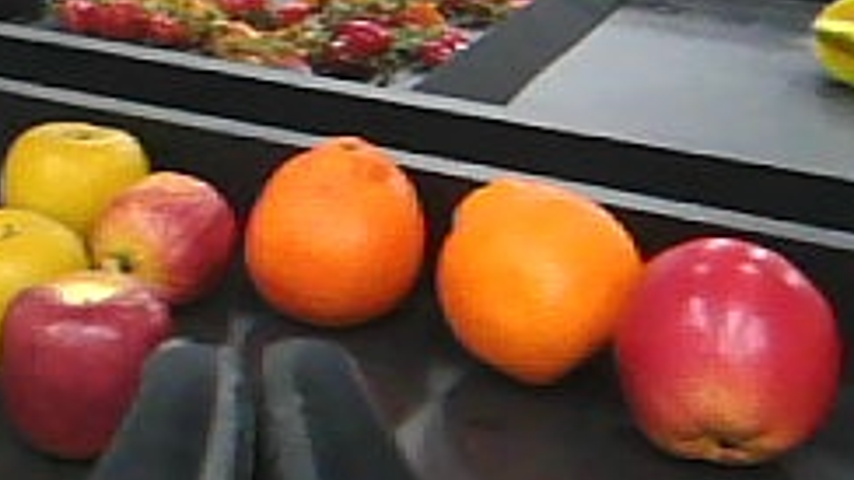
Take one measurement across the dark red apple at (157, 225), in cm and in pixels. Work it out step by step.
True size ≈ 7.0 cm
Edge pixels: (108, 201), (230, 262)
Size in the image = √((230 - 108)² + (262 - 201)²) = 136 px
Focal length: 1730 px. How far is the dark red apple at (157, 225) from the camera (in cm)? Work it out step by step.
Distance = focal length × true size / size in the image = 1730 × 7.0 / 136 = 89.0 cm
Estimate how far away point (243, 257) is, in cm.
96.6
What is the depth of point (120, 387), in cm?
71.9
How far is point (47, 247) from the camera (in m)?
0.808
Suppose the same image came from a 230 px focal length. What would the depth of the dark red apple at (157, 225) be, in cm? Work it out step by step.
Distance = focal length × true size / size in the image = 230 × 7.0 / 136 = 11.8 cm
